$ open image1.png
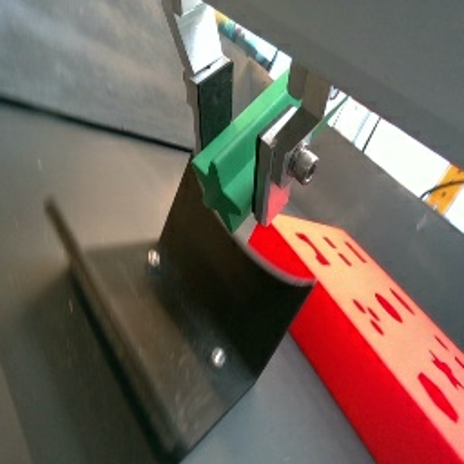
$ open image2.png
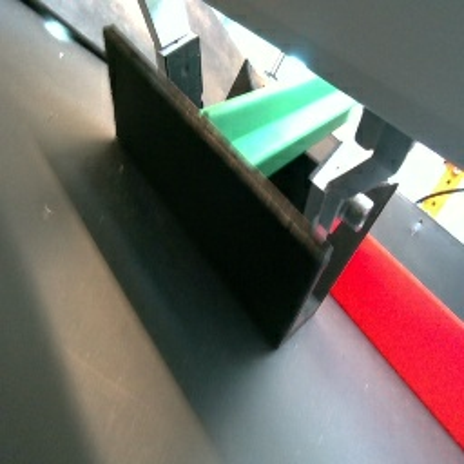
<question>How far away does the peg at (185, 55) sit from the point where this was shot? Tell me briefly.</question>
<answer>Estimated at 142 mm.</answer>
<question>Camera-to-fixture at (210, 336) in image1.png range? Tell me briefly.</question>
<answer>201 mm from the camera.</answer>
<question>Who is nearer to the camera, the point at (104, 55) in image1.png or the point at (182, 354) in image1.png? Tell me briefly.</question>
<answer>Should be the point at (182, 354) in image1.png.</answer>
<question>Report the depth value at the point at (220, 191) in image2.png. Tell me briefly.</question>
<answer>It's 99 mm away.</answer>
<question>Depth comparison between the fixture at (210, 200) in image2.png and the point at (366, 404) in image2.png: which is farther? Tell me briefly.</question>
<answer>The point at (366, 404) in image2.png, it's more distant.</answer>
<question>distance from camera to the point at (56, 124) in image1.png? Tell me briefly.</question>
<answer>It's roughly 297 mm from the lens.</answer>
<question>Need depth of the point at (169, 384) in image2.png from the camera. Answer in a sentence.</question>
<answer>The camera is 64 mm from the point at (169, 384) in image2.png.</answer>
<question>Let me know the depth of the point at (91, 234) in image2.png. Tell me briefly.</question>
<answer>I'd say 83 mm.</answer>
